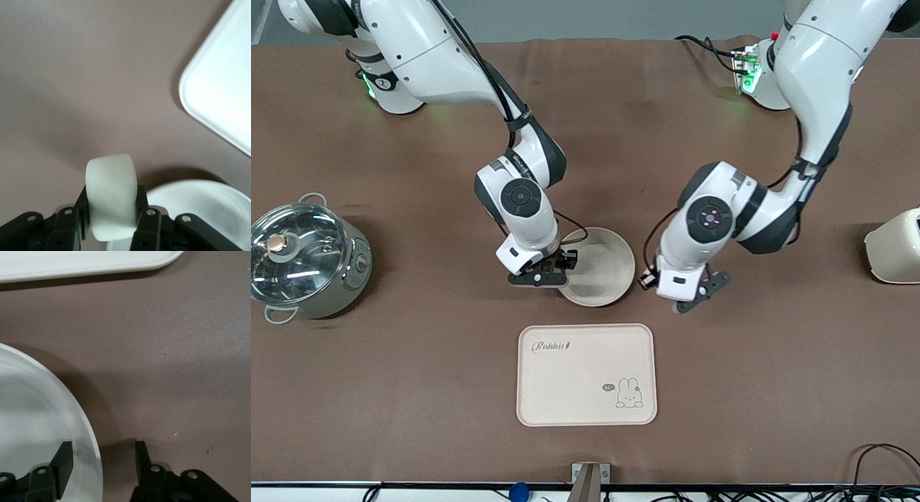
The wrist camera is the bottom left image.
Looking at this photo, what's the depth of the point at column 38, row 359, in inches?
6.3 inches.
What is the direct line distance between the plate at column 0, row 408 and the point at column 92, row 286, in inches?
4.7 inches.
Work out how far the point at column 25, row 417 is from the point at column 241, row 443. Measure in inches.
6.7 inches.
